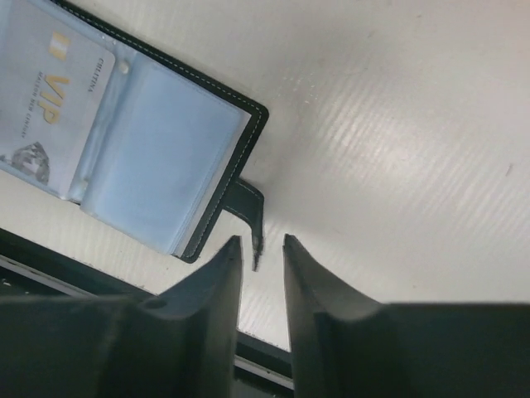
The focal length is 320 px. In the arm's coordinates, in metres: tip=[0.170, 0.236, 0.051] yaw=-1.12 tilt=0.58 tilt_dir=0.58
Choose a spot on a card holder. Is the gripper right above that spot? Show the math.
Card holder: at (171, 134)
Spot straight below the gripper: (269, 211)
Gap right in the image: about -0.050 m
Gap up in the image: about 0.045 m
Image right, in the arm's axes = (cos(yaw), sin(yaw)) = (cos(-1.12), sin(-1.12)) = (0.436, -0.900)
Image up, in the arm's axes = (-sin(yaw), cos(yaw)) = (0.900, 0.436)
Move = gap right * image right + gap up * image up = -0.050 * (0.436, -0.900) + 0.045 * (0.900, 0.436) = (0.019, 0.065) m
Target = tip + move = (0.170, 0.236) + (0.019, 0.065) = (0.189, 0.301) m
Length of the move = sqrt(0.019^2 + 0.065^2) = 0.068 m
Lined up (within 0.02 m)? 0.068 >= 0.02, so no
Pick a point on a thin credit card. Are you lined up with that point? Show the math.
Thin credit card: at (55, 72)
Spot straight below the gripper: (269, 211)
Gap right in the image: about -0.108 m
Gap up in the image: about 0.076 m
Image right, in the arm's axes = (cos(yaw), sin(yaw)) = (cos(-1.12), sin(-1.12)) = (0.436, -0.900)
Image up, in the arm's axes = (-sin(yaw), cos(yaw)) = (0.900, 0.436)
Move = gap right * image right + gap up * image up = -0.108 * (0.436, -0.900) + 0.076 * (0.900, 0.436) = (0.021, 0.130) m
Target = tip + move = (0.170, 0.236) + (0.021, 0.130) = (0.191, 0.366) m
Length of the move = sqrt(0.021^2 + 0.130^2) = 0.132 m
Lined up (within 0.02 m)? 0.132 >= 0.02, so no
